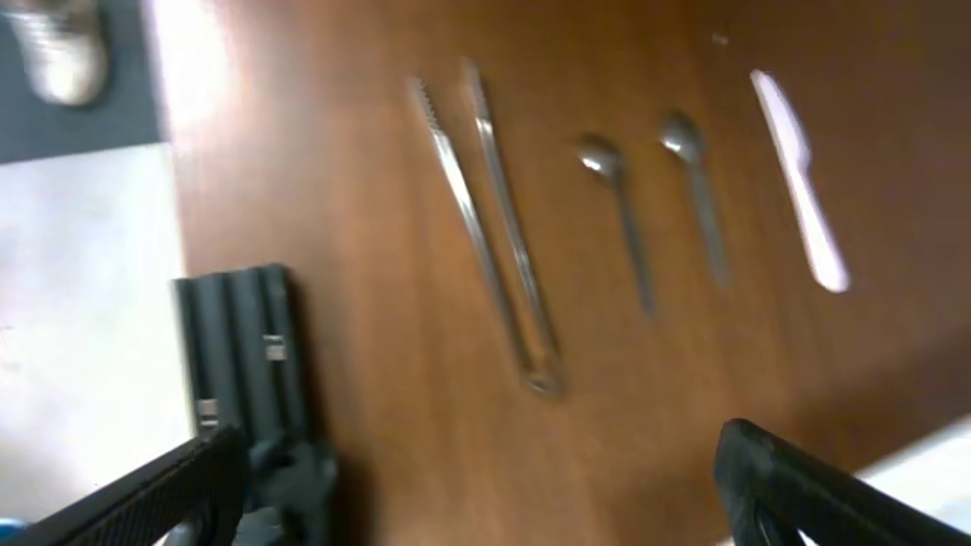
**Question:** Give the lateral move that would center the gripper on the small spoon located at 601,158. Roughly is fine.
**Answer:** Right: 8 cm

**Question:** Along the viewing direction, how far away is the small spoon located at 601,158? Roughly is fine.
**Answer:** About 35 cm

